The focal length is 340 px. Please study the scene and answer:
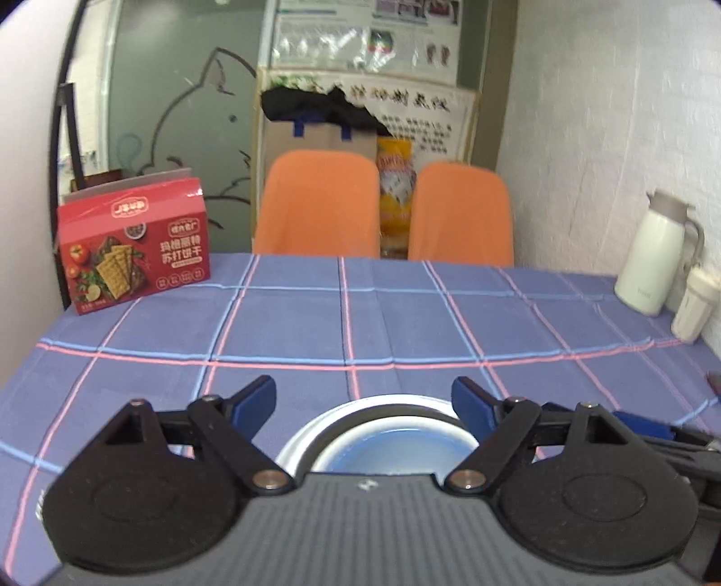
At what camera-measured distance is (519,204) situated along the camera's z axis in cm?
121.3

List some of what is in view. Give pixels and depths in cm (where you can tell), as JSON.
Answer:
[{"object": "red cracker box", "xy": [135, 246], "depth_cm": 36.5}, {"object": "white thermos jug", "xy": [654, 257], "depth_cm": 49.4}, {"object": "blue bowl", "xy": [397, 440], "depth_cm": 19.7}, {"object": "small white cup", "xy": [696, 307]}]

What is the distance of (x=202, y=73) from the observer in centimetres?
106.4

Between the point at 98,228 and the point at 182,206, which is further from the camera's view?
the point at 182,206

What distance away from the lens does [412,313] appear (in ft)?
1.468

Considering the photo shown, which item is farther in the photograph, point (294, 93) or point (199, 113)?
point (199, 113)

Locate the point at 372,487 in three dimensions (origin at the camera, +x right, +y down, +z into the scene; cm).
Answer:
(0.0, 3.7, 5.9)

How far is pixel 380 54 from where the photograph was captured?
1103 mm

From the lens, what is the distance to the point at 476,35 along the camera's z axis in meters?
1.063

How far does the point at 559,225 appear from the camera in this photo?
0.976m

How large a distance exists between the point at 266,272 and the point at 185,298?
137mm

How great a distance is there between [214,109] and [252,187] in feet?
1.349

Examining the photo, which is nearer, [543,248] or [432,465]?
[432,465]

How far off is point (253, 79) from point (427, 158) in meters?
0.837

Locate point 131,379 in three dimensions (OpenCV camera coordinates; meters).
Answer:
(-0.245, 0.081, 0.271)

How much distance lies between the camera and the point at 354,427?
0.202 metres

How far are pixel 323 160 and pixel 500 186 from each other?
23.13 inches

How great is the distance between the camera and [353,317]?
42.3cm
